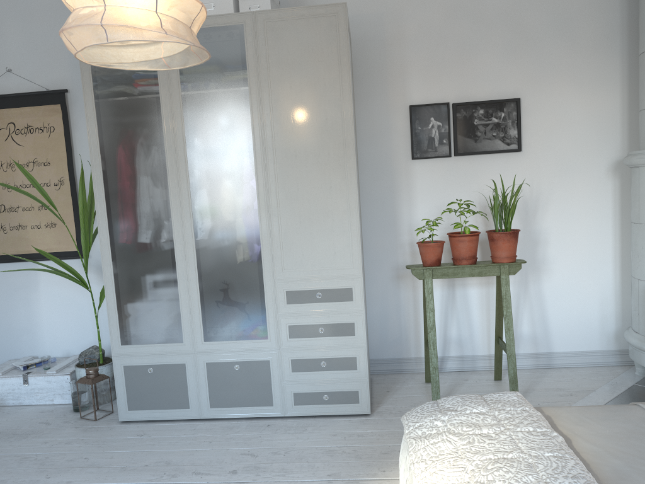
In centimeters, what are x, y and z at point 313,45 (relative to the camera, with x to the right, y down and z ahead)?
(-5, -106, 286)

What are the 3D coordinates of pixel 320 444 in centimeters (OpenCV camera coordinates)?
(-1, 95, 276)

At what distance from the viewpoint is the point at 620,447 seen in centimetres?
142

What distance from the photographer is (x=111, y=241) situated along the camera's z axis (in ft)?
20.1

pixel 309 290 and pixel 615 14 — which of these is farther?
pixel 615 14

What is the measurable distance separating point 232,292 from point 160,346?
2.49 m

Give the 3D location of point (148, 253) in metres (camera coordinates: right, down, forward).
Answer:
(-1.83, 0.01, 5.90)

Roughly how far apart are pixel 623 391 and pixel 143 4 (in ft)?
10.4

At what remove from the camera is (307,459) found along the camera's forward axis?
261cm

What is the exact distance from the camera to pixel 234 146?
556 cm

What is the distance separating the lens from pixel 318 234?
297cm

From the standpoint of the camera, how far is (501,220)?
127 inches

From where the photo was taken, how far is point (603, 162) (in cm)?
351

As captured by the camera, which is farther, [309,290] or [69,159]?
[69,159]

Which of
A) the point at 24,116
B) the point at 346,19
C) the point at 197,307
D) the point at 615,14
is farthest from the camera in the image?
the point at 24,116

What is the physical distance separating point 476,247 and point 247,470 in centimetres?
169

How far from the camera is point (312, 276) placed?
2995 mm

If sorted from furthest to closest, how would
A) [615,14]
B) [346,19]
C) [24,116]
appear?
1. [24,116]
2. [615,14]
3. [346,19]

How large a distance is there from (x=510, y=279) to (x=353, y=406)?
4.53ft

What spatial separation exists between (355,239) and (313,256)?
0.24m

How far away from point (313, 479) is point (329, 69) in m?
1.97

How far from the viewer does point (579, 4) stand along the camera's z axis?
3413 millimetres

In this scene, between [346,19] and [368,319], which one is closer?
[346,19]
